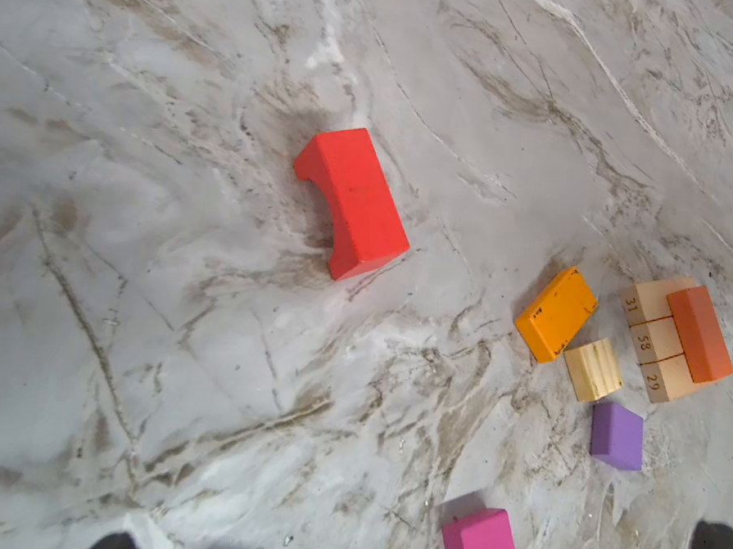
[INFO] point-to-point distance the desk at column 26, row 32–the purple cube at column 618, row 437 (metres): 0.350
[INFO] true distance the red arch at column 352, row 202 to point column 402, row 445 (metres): 0.111
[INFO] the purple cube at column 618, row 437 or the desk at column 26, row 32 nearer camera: desk
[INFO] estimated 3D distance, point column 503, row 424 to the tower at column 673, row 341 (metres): 0.158
